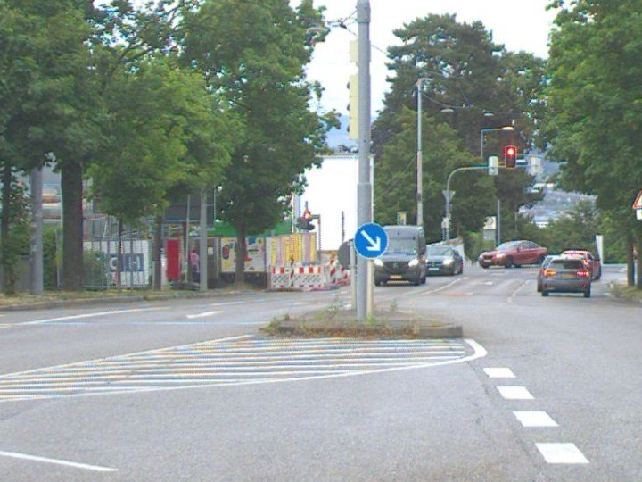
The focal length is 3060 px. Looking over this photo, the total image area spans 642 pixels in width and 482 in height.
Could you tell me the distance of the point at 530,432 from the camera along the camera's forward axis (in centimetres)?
1999

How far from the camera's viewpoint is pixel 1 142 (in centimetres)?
6145

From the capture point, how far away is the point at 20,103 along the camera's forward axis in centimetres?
6229

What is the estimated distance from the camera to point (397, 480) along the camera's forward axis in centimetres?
1636
